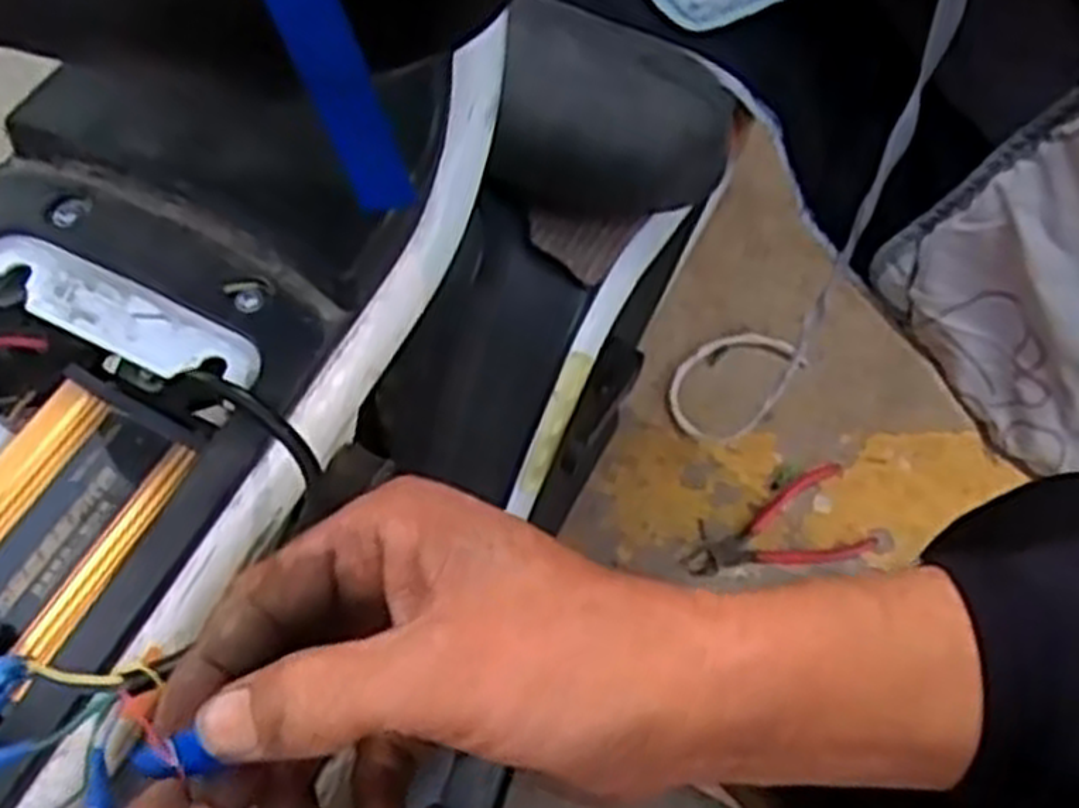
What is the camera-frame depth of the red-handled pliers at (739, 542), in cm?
92.3
